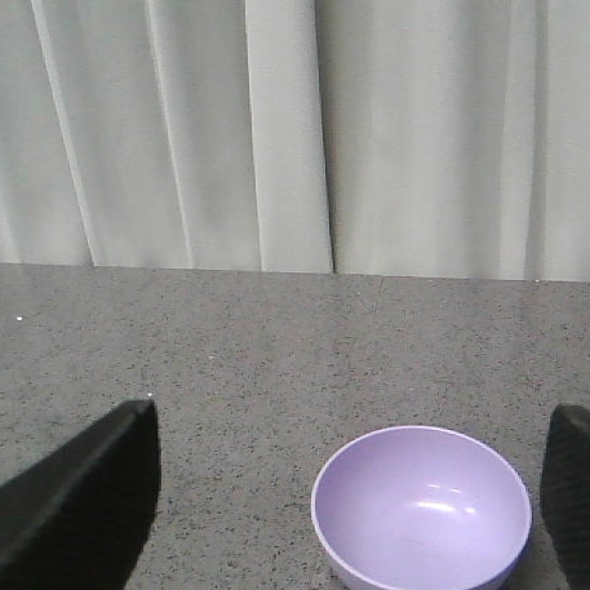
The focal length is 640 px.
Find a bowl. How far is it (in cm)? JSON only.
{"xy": [421, 520], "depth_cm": 43.4}
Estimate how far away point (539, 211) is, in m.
0.764
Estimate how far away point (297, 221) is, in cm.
79.0
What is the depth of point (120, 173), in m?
0.806
